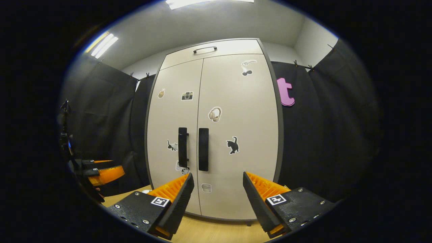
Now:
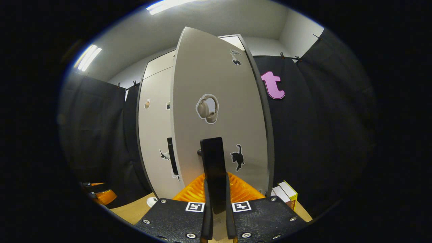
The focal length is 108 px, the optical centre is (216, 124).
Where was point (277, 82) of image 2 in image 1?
[288, 89]
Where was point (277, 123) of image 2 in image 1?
[285, 129]
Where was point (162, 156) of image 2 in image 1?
[169, 146]
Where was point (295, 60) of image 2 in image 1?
[307, 69]
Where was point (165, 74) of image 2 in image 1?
[185, 66]
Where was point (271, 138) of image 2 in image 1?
[281, 138]
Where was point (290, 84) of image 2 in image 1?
[300, 92]
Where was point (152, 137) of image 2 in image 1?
[161, 126]
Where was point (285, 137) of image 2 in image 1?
[290, 143]
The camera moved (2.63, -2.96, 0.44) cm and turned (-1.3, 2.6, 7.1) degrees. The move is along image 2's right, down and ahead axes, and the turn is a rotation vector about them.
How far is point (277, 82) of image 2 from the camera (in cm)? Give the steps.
In image 1: (288, 89)
Lens distortion: too large to triangulate
Estimated depth ≈ 76.8 cm
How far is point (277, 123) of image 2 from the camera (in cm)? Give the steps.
In image 1: (285, 129)
Lens distortion: too large to triangulate
Estimated depth ≈ 73.5 cm
